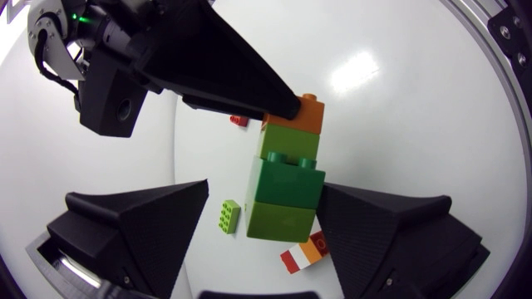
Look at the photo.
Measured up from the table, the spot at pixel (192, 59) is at 183 mm.
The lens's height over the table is 206 mm.
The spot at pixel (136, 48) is 211 mm above the table.
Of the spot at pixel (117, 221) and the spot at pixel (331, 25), the spot at pixel (331, 25) is lower.
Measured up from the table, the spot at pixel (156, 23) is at 206 mm.
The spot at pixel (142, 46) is 209 mm above the table.
